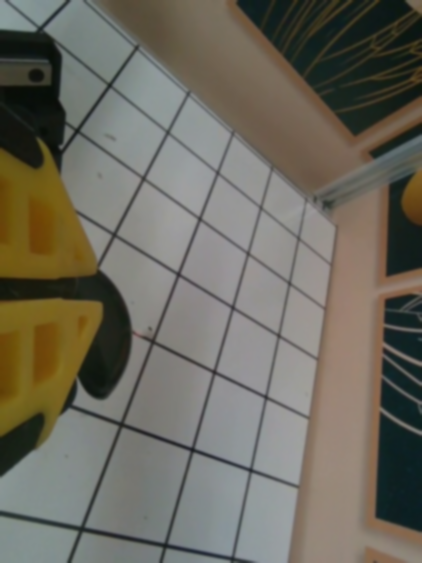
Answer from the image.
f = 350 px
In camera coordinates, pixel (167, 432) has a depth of 41 cm.
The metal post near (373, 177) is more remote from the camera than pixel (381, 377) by 19 cm.
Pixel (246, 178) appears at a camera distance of 61 cm.
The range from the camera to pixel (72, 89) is 45 cm.
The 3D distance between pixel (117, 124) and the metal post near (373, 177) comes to 51 cm.
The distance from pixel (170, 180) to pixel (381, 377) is 42 cm.
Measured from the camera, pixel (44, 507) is 32 cm away.
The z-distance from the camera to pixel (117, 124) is 47 cm.
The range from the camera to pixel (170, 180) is 51 cm.
